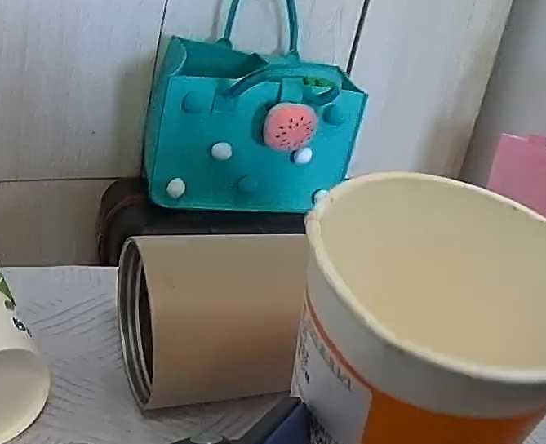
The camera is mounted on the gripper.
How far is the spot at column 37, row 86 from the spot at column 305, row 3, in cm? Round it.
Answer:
45 centimetres
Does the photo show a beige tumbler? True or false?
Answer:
true
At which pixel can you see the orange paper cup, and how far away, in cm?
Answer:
column 421, row 401, 11 centimetres
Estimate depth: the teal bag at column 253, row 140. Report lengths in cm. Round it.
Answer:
82 centimetres
